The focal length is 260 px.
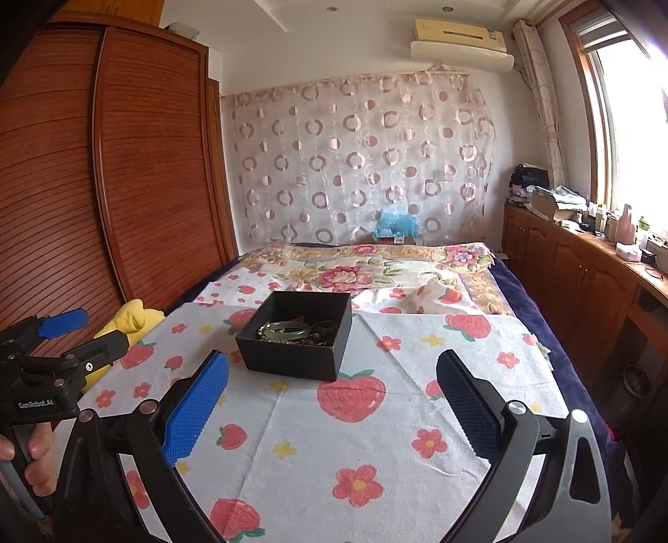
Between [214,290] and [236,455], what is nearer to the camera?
[236,455]

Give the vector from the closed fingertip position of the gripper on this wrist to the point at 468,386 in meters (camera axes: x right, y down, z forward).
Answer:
(0.046, 0.000, -0.054)

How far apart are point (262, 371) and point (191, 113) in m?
1.358

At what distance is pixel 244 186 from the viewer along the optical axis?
216.7 cm

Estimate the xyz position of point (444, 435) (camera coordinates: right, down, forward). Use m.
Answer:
(0.112, 0.154, 0.207)

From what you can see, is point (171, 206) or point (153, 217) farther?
point (171, 206)

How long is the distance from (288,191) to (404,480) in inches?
87.53

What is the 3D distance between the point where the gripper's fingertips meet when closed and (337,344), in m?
0.171

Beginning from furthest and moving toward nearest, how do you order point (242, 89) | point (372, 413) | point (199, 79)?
point (242, 89)
point (199, 79)
point (372, 413)

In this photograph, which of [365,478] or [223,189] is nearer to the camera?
[365,478]

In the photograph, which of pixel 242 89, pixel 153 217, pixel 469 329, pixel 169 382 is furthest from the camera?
pixel 242 89

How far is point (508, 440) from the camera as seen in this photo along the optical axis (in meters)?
0.048

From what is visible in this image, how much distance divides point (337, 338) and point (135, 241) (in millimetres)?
952

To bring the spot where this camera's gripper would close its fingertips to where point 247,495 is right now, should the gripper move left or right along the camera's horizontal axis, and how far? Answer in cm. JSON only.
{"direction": "left", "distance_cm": 7.8}

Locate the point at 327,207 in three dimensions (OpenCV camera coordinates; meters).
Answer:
(-0.045, -0.630, 2.126)

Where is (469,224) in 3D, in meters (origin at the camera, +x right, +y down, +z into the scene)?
(1.145, -0.479, 1.904)

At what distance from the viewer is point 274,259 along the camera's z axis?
1.415m

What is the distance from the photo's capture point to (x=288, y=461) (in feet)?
0.658

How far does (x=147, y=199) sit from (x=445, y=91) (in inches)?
84.34

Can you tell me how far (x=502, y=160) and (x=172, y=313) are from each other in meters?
2.358

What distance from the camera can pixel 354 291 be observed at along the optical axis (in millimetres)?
1070

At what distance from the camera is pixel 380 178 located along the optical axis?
1955 mm

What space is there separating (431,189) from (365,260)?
3.410 ft

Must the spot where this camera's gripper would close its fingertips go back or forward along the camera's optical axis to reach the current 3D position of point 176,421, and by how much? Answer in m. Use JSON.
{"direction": "back", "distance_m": 0.069}

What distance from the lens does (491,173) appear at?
169.6cm

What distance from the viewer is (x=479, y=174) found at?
1713 mm

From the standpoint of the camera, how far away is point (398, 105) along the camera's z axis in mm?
1643
